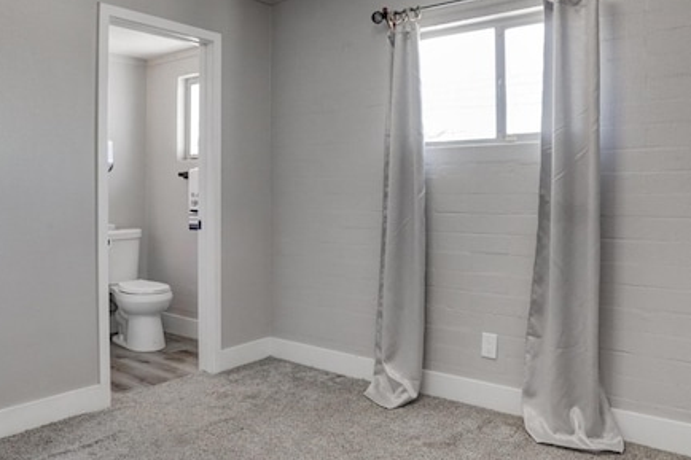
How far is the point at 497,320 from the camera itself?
117 inches

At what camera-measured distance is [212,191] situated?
11.6 feet

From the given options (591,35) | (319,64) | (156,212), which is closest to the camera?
(591,35)

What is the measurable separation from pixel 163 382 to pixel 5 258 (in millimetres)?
1234

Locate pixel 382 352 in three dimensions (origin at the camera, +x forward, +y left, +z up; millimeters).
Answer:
(3166, -190, -647)

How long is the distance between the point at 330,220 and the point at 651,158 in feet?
5.79

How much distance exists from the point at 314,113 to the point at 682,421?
2417 millimetres

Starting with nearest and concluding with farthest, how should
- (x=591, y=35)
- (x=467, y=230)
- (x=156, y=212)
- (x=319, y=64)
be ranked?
(x=591, y=35)
(x=467, y=230)
(x=319, y=64)
(x=156, y=212)

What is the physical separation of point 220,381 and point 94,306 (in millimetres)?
882

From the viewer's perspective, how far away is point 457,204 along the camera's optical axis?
3.05 meters

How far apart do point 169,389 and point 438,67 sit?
231cm

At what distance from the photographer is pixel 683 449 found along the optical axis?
251cm

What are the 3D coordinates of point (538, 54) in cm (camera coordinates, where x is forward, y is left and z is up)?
(281, -92, 84)

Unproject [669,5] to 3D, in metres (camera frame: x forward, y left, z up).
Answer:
(2.43, -1.32, 0.92)

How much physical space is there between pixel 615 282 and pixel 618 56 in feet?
3.18

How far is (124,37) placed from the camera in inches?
164

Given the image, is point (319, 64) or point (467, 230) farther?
point (319, 64)

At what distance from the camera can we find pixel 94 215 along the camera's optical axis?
9.45 feet

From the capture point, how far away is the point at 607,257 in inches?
103

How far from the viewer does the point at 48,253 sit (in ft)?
8.86

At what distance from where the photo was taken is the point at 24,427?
2.62m

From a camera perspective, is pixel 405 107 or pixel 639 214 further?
pixel 405 107

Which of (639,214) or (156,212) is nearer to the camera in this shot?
(639,214)
